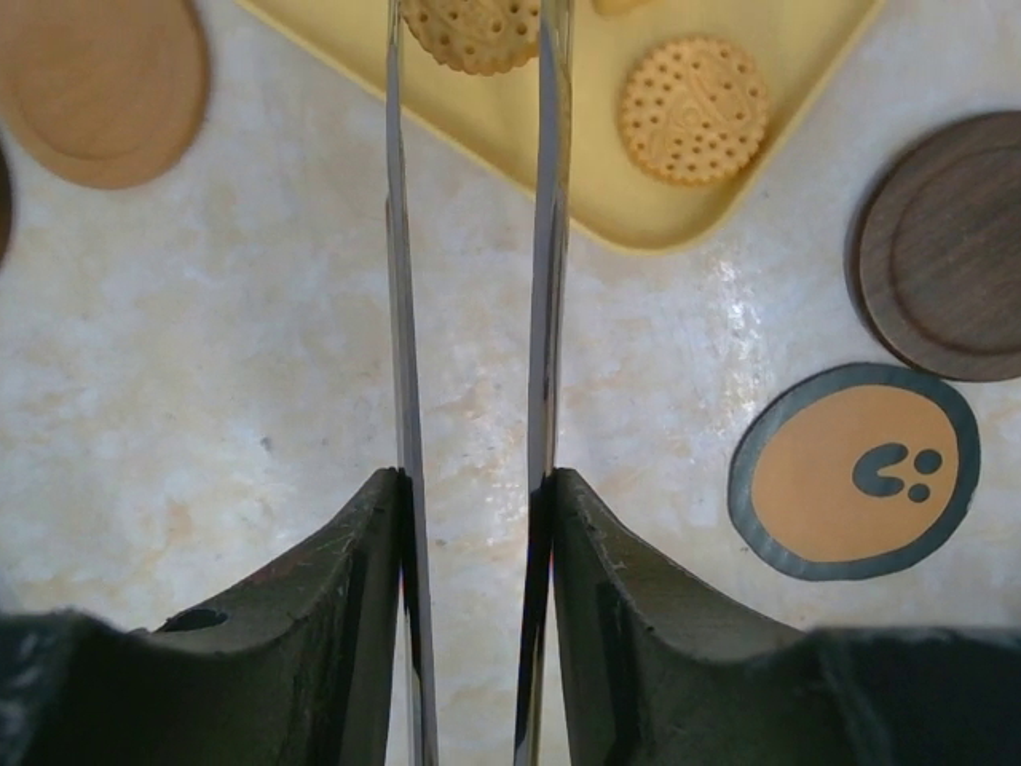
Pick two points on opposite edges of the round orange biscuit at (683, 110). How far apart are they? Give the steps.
True size ≈ 4.8 cm
Edge pixels: (621, 110), (768, 110)
Size in the image = 768 − 621 = 147 px
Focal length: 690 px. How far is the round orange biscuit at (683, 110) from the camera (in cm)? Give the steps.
Distance from the camera = focal length × true size ÷ size in the image = 690 × 4.8 ÷ 147 = 22.5 cm
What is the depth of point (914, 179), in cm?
23.0
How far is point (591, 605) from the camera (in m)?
0.09
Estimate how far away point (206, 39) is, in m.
0.26
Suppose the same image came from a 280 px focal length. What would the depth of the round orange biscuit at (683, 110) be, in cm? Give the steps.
Distance from the camera = focal length × true size ÷ size in the image = 280 × 4.8 ÷ 147 = 9.1 cm
